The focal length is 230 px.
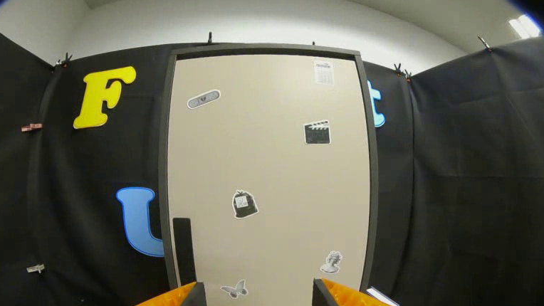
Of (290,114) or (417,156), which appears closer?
(290,114)

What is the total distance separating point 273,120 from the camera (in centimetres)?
35.4

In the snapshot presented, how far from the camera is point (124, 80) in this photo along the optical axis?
794 mm

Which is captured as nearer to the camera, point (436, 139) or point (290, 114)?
point (290, 114)

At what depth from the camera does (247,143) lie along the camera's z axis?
346 millimetres

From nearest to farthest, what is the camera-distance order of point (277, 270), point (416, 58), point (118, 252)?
point (277, 270) < point (118, 252) < point (416, 58)

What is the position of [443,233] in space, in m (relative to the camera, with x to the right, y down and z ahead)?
(0.734, 0.346, 0.728)

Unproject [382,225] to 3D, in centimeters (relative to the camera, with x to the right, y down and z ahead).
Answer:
(49.7, 35.2, 90.4)

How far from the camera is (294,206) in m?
0.336

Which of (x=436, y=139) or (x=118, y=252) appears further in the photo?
(x=436, y=139)

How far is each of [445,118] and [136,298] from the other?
154.1 cm

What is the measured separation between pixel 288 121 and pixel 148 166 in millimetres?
631

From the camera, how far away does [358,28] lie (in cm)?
102.2

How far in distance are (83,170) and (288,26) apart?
3.717 feet

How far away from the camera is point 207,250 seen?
313 millimetres

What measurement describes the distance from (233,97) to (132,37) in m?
0.946

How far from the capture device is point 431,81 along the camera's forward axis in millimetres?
846

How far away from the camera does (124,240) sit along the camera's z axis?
2.228 feet

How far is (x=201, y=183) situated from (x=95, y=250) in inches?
28.88

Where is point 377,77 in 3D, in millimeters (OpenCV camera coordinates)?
(502, -427, 987)

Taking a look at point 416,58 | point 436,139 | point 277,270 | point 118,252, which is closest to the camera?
point 277,270

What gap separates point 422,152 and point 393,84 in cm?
39.9

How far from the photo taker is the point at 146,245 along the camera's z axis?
2.257 ft
